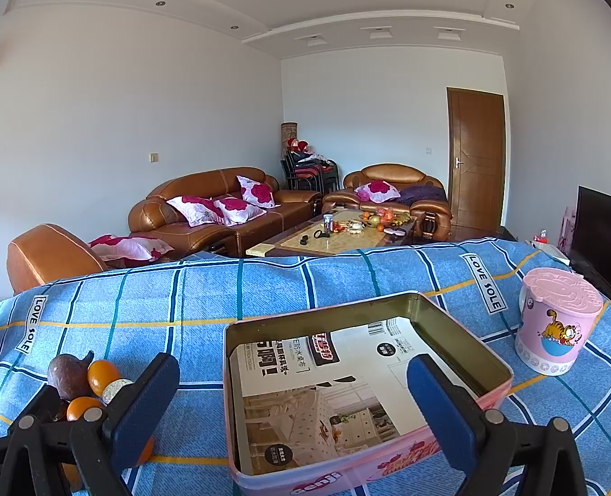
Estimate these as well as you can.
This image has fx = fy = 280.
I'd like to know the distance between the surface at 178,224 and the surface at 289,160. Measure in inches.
89.1 in

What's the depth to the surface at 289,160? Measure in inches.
154.3 in

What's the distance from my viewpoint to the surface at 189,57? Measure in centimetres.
241.6 cm

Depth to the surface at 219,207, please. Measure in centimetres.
237.8 cm

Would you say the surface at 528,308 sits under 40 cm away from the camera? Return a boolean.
true

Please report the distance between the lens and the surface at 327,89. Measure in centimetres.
388.4 cm

